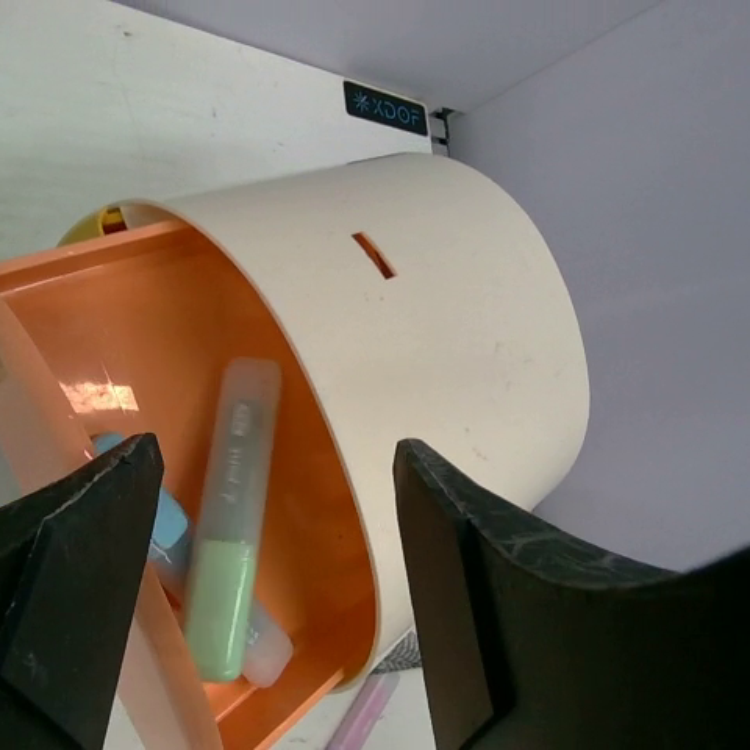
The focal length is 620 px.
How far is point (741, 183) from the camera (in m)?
0.477
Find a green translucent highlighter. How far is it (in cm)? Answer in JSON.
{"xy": [227, 535], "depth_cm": 21.8}
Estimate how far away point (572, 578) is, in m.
0.061
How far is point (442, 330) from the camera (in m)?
0.232
